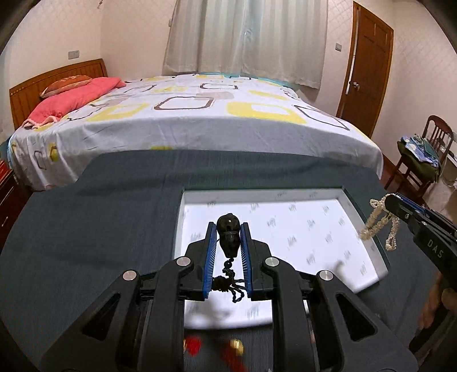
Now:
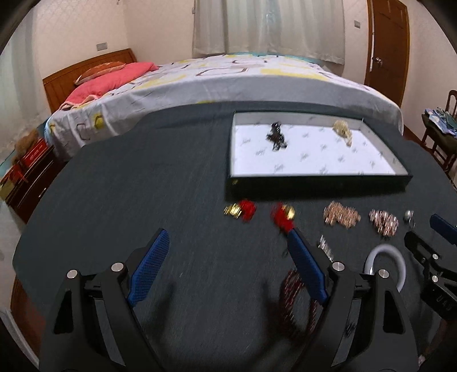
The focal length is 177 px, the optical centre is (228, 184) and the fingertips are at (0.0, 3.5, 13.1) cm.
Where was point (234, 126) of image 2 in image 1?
[183, 209]
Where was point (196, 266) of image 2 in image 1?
out of view
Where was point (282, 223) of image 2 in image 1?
[229, 361]
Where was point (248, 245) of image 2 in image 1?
out of view
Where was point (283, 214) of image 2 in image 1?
[231, 351]
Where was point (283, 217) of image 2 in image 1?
[231, 355]
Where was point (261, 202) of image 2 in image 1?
[208, 334]
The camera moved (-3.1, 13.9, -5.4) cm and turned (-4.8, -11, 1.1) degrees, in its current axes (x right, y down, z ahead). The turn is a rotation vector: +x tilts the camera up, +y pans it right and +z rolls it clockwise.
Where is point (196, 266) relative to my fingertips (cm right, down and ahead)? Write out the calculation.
Match in image 1: out of view, so can't triangulate
Depth by eye ≈ 16.5 cm
Right of the camera ≈ -3.3 cm
Down from the camera ≈ 8.4 cm
Offset = (right, down, depth) − fingertips = (-3.3, 8.4, 16.5) − (0.0, 3.5, 13.1) = (-3.3, 4.9, 3.4) cm
Between the fingers? no
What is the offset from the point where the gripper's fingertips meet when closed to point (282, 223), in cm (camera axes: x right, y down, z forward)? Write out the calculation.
Match in image 1: (229, 361)
Lens distortion: too large to triangulate
Depth by eye ≈ 18.8 cm
Right of the camera ≈ 5.9 cm
Down from the camera ≈ 4.3 cm
Offset = (right, down, depth) − fingertips = (5.9, 4.3, 18.8) − (0.0, 3.5, 13.1) = (5.9, 0.8, 5.7) cm
Between the fingers? no
